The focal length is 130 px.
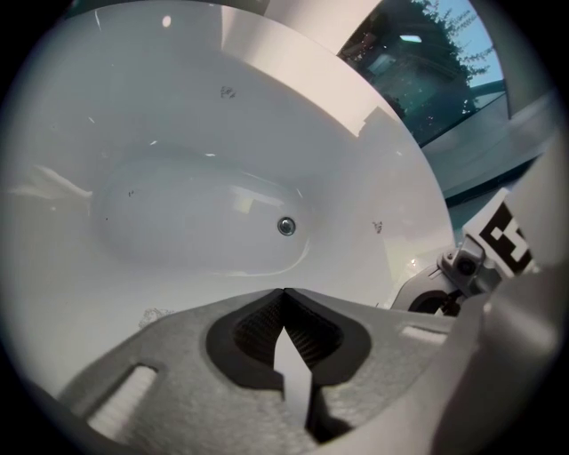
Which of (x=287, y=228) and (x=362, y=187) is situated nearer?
(x=362, y=187)

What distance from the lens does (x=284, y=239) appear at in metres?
0.456

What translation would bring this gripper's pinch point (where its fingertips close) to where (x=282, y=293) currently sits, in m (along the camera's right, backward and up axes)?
(-0.011, 0.009, -0.002)

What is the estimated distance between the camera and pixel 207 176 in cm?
39.6

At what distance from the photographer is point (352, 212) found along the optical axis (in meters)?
0.402

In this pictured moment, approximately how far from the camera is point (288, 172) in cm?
46.5

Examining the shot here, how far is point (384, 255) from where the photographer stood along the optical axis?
0.332 metres

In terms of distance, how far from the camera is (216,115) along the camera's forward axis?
301 millimetres

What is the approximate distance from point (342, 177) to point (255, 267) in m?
0.396

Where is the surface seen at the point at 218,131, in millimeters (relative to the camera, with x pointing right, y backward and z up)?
(-212, -342, 290)

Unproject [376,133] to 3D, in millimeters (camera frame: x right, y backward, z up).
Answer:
(262, -302, 266)

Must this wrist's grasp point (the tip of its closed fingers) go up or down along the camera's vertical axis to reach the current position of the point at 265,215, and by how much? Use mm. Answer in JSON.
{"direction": "up", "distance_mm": 86}

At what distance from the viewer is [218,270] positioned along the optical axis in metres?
0.345

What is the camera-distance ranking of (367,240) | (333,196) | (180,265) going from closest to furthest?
1. (180,265)
2. (367,240)
3. (333,196)

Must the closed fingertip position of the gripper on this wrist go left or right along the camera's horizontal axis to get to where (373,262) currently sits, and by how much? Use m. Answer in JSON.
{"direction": "right", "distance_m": 0.251}

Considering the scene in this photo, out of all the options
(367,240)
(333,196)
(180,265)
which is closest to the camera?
(180,265)

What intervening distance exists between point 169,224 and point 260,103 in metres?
0.424

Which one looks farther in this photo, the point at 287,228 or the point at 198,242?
the point at 287,228

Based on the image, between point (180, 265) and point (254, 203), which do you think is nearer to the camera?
point (180, 265)

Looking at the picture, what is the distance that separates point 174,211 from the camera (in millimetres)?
330

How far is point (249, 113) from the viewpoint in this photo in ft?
1.007

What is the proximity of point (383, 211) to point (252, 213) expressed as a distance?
404 millimetres

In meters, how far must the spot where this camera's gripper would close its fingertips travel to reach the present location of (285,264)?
0.332

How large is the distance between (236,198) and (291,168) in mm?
214

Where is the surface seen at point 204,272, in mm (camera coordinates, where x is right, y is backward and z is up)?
(-228, -327, -131)

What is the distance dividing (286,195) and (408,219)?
405 mm

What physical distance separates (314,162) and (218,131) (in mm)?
324
